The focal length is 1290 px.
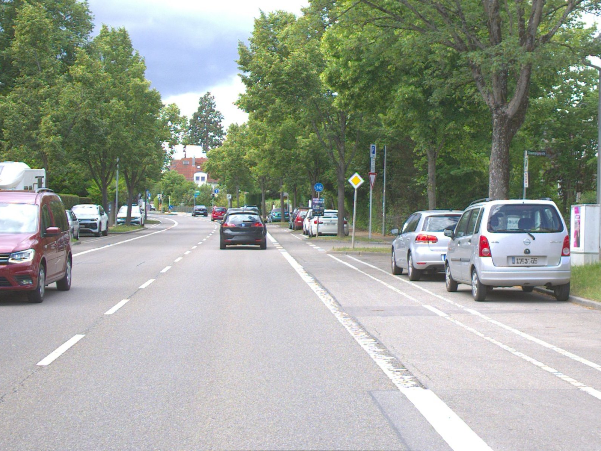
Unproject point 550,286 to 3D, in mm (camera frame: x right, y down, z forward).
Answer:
(4055, 977, 20834)

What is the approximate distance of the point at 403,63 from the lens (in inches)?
1646

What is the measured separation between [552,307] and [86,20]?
152 ft

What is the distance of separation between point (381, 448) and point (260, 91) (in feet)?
166

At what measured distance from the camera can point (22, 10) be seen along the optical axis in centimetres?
5973

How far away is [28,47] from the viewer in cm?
5214

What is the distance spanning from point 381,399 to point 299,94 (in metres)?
45.2

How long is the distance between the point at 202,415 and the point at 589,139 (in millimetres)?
49124

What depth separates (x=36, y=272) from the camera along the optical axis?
66.5 feet

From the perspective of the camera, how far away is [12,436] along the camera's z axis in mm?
8594

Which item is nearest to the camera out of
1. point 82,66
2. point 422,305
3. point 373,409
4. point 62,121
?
point 373,409

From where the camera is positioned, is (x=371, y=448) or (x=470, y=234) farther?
(x=470, y=234)

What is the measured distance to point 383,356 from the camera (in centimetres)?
1342

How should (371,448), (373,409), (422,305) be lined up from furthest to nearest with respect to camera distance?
(422,305) → (373,409) → (371,448)

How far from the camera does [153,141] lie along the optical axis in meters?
72.2

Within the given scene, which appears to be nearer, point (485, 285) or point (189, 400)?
point (189, 400)

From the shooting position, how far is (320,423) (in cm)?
925

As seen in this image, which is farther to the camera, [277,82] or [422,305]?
[277,82]

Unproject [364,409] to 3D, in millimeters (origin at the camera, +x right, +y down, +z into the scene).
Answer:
(493, 1406, 9938)

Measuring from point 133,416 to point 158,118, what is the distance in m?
63.9

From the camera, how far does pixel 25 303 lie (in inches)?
787

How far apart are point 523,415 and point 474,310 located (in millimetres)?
9986

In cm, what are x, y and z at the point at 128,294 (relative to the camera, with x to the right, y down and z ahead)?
(-300, 120, 2251)
